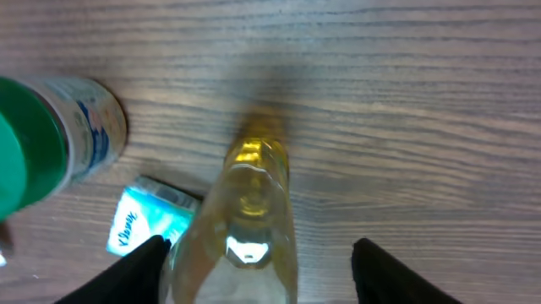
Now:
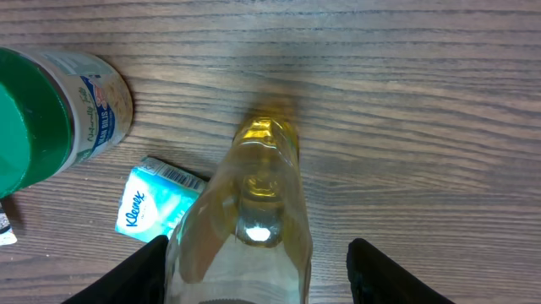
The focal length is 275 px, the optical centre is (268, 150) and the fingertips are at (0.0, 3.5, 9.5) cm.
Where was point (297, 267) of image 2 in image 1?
[284, 288]
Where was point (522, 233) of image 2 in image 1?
[505, 246]
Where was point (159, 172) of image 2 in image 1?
[151, 192]
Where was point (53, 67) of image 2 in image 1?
[50, 94]
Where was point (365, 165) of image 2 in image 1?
[353, 182]
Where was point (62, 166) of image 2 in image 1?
[56, 189]
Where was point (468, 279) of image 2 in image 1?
[457, 292]
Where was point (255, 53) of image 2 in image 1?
[245, 76]
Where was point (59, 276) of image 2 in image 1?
[47, 297]
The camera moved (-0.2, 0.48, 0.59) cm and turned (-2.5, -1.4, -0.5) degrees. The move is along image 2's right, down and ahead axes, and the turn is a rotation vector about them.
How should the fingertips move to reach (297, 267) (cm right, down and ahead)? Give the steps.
In image 1: (284, 288)
Lens distortion: small
Corrected for the turn = (284, 288) rotated by (2.5, 1.4, 0.5) degrees = (289, 274)
Shift in x = 289 - 297 = -8 px, too small to triangulate
Estimated depth ≈ 8.3 cm
Right of the camera = (x - centre x) × depth / focal length = (297 - 268) × 8.3 / 275 = 0.9 cm
Down from the camera = (y - centre y) × depth / focal length = (267 - 150) × 8.3 / 275 = 3.5 cm
Offset = (right, down, depth) - fingertips = (0.9, 3.5, 8.3) - (0.0, 3.5, 9.5) = (0.9, 0.0, -1.2) cm
Between the fingers? yes
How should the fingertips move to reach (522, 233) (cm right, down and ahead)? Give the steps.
In image 1: (505, 246)
Lens distortion: small
Corrected for the turn = (505, 246) rotated by (2.5, 1.4, 0.5) degrees = (513, 237)
Shift in x = 513 - 522 = -9 px, too small to triangulate
Estimated depth ≈ 20.4 cm
Right of the camera ≈ 19.1 cm
Down from the camera ≈ 6.2 cm
Offset = (right, down, depth) - fingertips = (19.1, 6.2, 20.4) - (0.0, 3.5, 9.5) = (19.1, 2.7, 10.9) cm
Between the fingers? no
